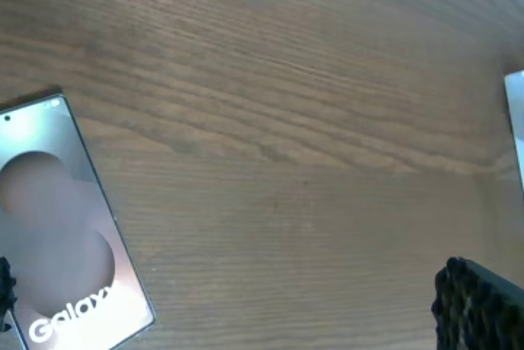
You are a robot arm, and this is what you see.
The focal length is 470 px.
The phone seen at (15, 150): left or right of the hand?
left
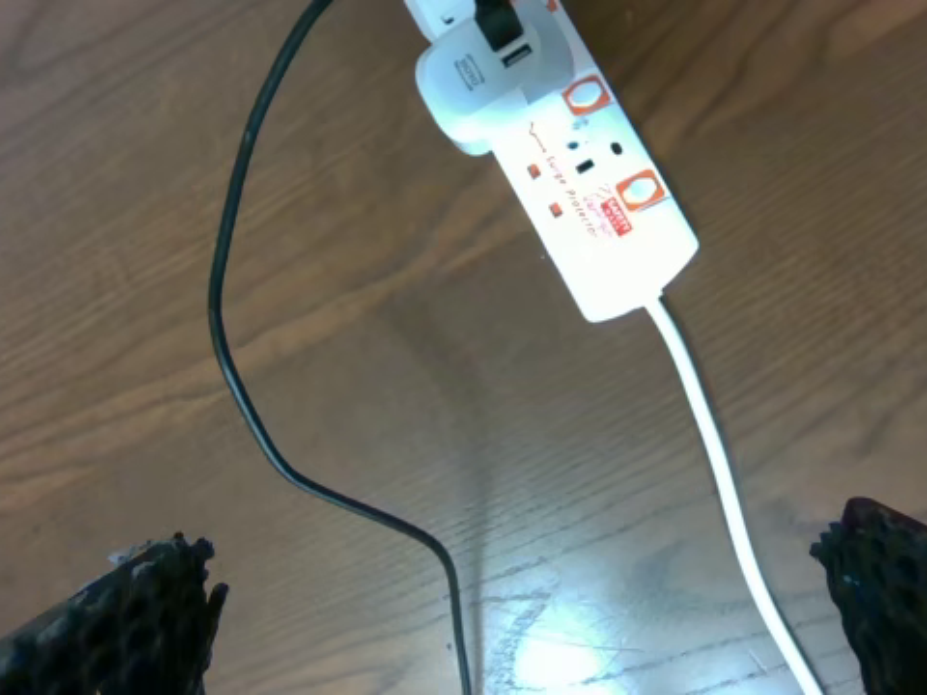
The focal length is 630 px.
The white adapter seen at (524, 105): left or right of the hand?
right
